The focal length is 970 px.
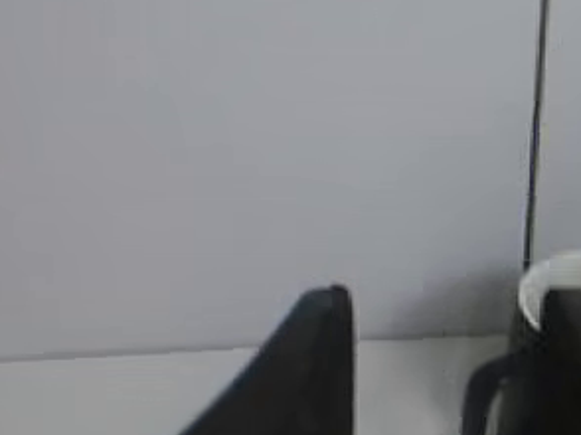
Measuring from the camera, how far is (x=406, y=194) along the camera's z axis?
20.13 inches

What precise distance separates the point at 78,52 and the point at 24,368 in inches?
7.17

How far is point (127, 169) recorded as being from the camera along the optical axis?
503mm

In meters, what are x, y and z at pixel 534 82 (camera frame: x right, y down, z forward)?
(0.122, -0.067, 0.476)

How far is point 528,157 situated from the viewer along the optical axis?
0.500 meters

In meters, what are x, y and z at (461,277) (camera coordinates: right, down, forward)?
(0.094, 0.034, 0.539)

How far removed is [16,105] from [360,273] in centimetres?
19.5

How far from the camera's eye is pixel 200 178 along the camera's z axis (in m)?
0.506

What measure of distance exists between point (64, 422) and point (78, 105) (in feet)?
0.515

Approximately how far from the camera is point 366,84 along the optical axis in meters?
0.477

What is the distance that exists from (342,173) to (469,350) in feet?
0.421

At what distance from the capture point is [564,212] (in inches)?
20.40

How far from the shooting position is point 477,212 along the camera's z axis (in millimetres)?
518

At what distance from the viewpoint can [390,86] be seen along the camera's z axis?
1.568 feet

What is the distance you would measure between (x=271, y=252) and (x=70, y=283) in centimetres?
10.5

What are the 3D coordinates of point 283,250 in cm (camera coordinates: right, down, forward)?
(-0.3, 1.7, 52.8)

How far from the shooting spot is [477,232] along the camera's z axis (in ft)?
1.720

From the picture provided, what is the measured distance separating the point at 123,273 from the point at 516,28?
24.1 centimetres
